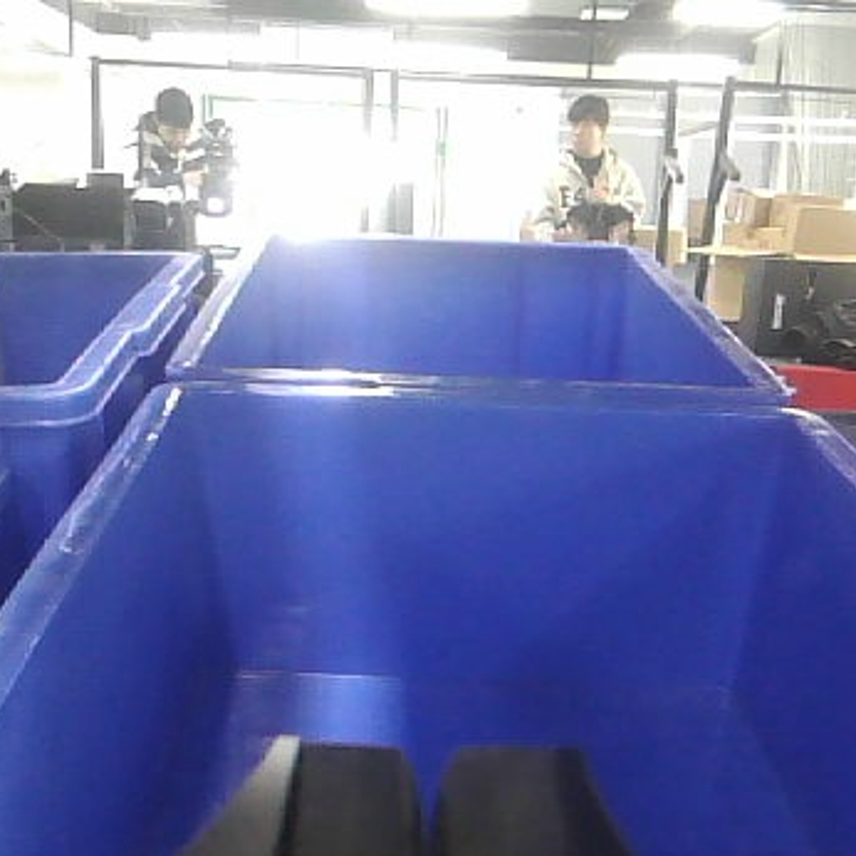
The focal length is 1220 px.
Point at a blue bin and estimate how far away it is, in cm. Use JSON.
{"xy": [446, 315], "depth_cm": 105.2}
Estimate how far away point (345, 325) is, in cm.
105.0
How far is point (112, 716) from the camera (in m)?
0.468
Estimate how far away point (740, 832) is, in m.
0.564
